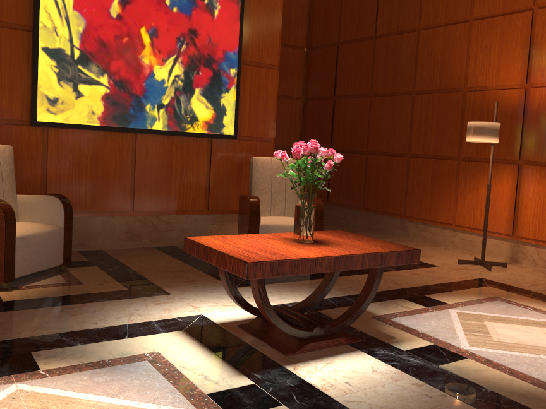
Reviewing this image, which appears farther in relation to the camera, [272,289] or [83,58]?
[83,58]

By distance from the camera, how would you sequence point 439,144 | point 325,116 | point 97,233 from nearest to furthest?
1. point 97,233
2. point 439,144
3. point 325,116

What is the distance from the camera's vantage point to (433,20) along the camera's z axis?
6.76 meters

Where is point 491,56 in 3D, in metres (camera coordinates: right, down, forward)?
(2.42, -1.64, 6.08)

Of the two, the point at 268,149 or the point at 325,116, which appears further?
the point at 325,116

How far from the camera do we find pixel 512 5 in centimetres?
585

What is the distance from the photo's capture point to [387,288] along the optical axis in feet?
14.7

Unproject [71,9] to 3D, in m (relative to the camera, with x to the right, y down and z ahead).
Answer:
(-1.75, -1.70, 4.89)

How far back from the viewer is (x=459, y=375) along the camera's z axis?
278 cm

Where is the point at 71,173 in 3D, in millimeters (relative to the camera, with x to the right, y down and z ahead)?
(-1823, -284, 5119)

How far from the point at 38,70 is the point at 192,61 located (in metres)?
1.43

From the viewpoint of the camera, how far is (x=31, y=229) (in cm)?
415

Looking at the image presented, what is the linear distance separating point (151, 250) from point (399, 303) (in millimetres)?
2555

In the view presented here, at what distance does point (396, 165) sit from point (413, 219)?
0.76 meters

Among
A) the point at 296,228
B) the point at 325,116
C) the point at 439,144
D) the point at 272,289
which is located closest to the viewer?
the point at 296,228

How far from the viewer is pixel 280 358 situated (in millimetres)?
2882

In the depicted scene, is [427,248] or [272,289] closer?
[272,289]

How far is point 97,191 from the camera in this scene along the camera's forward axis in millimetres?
5263

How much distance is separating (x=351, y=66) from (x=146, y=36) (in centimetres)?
367

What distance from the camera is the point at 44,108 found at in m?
4.87

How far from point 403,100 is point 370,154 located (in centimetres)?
92

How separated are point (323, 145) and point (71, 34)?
4.54 metres

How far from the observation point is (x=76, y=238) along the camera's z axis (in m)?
5.25
